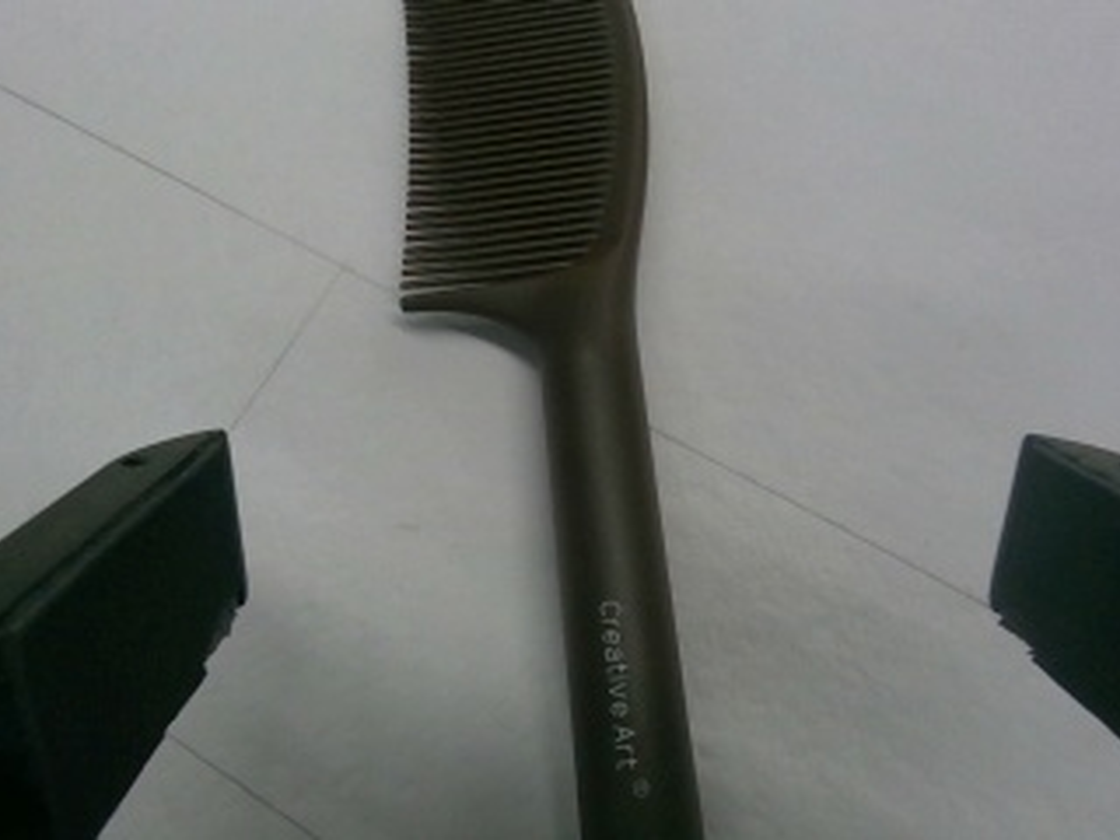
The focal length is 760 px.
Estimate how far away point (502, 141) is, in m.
0.160
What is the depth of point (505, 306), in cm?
14.8
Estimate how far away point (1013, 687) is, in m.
0.134
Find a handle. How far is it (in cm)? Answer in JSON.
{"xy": [631, 729], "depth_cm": 11.7}
